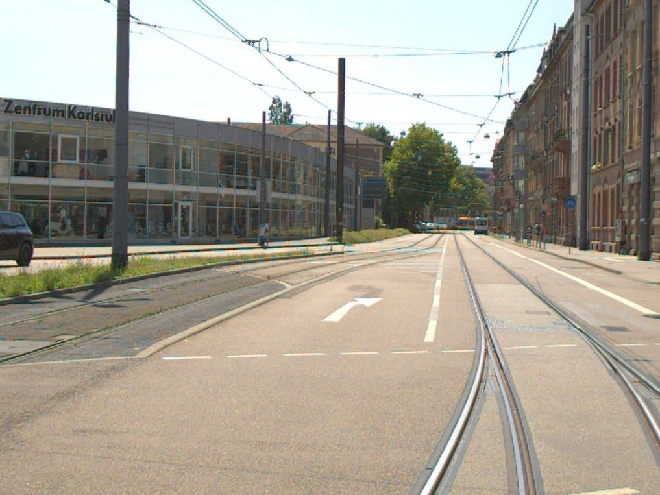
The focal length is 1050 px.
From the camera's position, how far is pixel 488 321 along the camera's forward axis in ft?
56.4

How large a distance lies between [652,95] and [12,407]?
4158cm

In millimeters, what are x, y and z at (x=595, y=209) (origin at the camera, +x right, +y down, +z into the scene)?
(15952, -2212, 63091)

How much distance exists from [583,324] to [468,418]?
895 centimetres

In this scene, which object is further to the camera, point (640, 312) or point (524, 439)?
point (640, 312)

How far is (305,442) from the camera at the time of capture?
7456 millimetres

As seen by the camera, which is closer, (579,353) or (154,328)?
(579,353)

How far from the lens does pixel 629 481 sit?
6553mm

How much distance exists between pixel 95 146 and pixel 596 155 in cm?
3029

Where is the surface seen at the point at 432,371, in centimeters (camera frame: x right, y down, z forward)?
(108, 124, 1111)

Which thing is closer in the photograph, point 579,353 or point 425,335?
point 579,353

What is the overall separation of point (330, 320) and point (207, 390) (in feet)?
22.7

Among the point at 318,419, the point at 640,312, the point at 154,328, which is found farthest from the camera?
the point at 640,312

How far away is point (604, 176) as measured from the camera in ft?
196

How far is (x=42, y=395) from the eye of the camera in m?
8.73

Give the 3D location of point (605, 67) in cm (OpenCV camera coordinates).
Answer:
(1563, -976, 5936)

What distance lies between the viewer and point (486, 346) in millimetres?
13889

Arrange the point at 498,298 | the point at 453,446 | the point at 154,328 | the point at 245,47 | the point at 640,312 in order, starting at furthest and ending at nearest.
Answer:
1. the point at 245,47
2. the point at 498,298
3. the point at 640,312
4. the point at 154,328
5. the point at 453,446

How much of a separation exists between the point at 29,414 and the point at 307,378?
3107 mm

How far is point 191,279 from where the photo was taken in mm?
26455

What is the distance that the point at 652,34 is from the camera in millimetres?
45634

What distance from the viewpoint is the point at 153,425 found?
7776 mm

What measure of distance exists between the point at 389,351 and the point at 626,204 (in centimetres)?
4180
